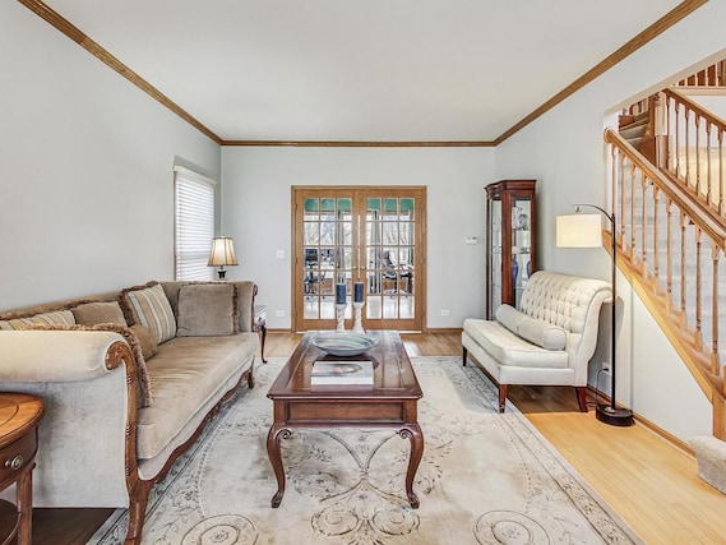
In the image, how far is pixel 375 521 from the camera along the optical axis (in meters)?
1.98

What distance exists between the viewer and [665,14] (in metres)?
2.74

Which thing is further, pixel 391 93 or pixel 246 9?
pixel 391 93

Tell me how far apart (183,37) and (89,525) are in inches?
115

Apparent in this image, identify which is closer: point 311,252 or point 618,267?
point 618,267

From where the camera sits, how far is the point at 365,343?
2.87 metres

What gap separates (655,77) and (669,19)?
0.34 m

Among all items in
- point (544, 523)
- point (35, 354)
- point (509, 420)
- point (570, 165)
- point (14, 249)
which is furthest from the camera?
point (570, 165)

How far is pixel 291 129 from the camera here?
17.7 ft

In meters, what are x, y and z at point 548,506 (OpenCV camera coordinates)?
(0.87, 1.10, 2.11)

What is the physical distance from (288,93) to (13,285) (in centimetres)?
275

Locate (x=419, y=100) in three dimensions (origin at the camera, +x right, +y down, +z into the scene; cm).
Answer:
(55, -168, 434)

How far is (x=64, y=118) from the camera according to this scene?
287 centimetres

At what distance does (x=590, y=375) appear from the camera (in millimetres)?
3851

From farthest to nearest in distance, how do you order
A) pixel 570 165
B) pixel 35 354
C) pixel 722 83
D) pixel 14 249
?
1. pixel 722 83
2. pixel 570 165
3. pixel 14 249
4. pixel 35 354

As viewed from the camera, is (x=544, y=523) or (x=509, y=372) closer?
(x=544, y=523)

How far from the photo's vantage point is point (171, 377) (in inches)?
95.3

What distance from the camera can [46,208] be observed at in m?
2.71

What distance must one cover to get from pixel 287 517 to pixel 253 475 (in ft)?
1.48

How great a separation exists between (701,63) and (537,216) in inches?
92.5

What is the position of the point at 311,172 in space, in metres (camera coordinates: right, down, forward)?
(-0.70, -1.37, 6.10)

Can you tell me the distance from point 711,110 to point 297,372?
17.3ft

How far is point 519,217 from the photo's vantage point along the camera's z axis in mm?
4794
